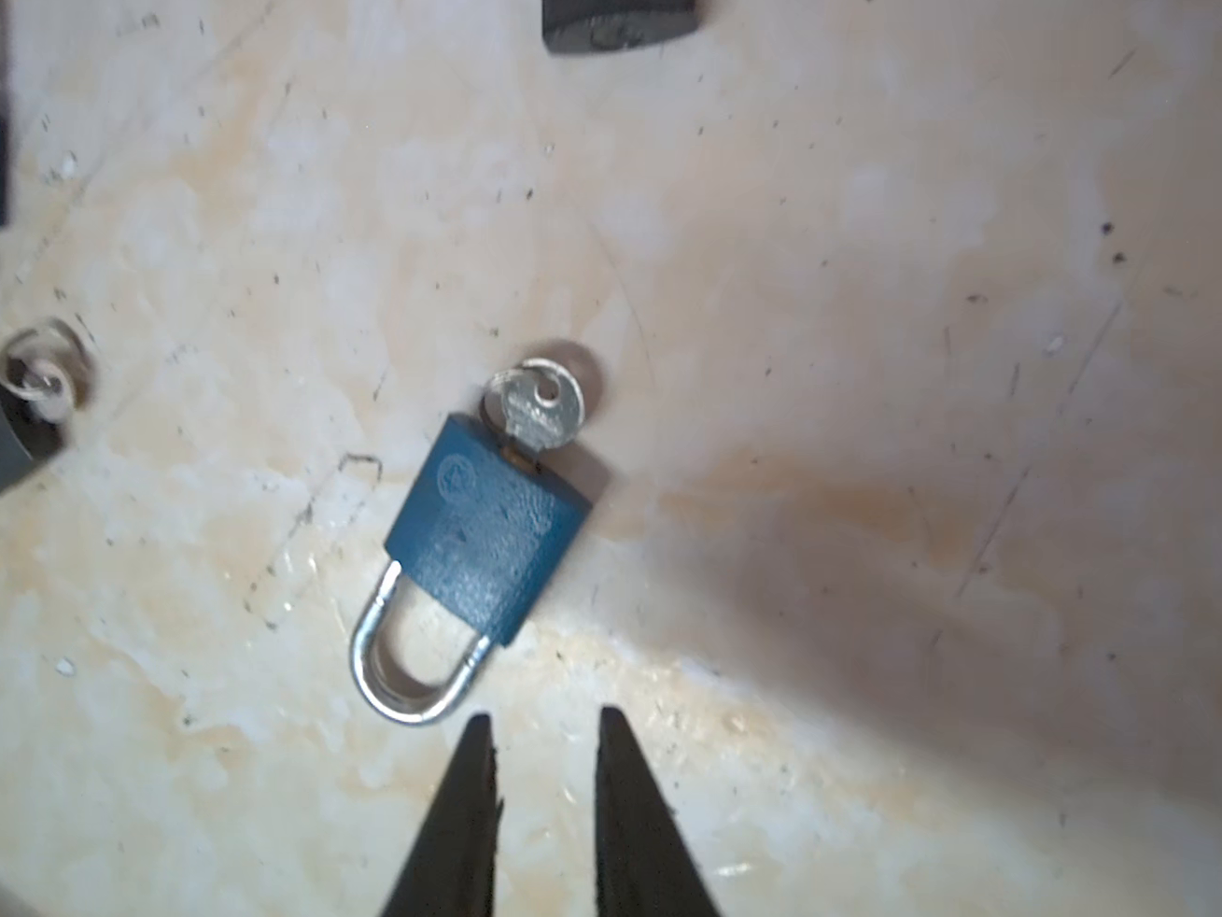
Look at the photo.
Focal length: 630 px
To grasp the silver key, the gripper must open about 2.2 cm.
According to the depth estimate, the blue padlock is 13.4 cm from the camera.
